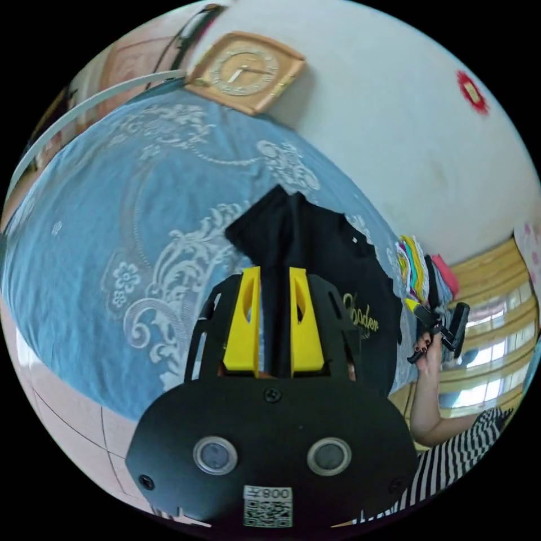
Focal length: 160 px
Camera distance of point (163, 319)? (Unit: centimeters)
The depth is 21.1 centimeters.
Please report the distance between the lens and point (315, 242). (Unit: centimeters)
It's 43.6 centimeters away.
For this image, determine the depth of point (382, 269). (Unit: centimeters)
67.9 centimeters from the camera.
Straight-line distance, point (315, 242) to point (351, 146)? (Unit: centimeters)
~68.4 centimeters
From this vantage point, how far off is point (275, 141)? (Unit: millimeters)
Looks like 531 millimeters.
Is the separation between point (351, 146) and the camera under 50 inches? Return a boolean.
true
